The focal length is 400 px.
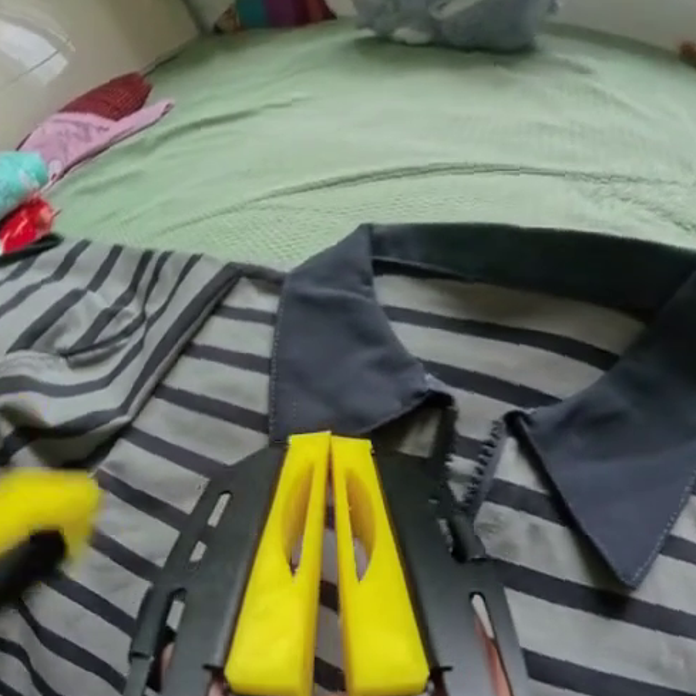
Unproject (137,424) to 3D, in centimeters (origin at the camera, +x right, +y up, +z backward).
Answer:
(-13.2, -4.2, -22.5)

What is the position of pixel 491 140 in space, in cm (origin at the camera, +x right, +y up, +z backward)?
(14.3, 21.9, -37.7)

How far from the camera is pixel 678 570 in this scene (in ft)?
0.393

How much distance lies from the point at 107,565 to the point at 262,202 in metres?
0.311

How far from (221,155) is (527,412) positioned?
1.506 feet

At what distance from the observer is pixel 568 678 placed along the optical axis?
106 millimetres

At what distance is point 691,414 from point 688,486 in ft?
0.127

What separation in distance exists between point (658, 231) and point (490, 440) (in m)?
0.242

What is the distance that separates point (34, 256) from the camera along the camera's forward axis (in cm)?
26.9

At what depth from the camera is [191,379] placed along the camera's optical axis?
0.239 metres

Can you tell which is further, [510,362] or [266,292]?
[266,292]

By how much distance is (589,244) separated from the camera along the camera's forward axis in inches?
7.31

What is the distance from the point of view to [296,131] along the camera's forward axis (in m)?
0.457

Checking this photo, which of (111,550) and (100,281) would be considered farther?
(100,281)

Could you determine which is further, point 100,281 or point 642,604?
point 100,281

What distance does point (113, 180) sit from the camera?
0.549 meters

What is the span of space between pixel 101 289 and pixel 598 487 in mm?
358

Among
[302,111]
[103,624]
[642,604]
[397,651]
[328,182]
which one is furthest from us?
[302,111]

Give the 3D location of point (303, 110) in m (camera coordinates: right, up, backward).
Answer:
(-0.057, 0.327, -0.506)

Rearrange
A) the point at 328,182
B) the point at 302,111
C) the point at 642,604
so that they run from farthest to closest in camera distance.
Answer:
the point at 302,111, the point at 328,182, the point at 642,604

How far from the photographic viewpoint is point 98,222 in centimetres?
46.0

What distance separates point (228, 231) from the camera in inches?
13.20

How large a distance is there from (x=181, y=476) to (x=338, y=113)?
1.534ft
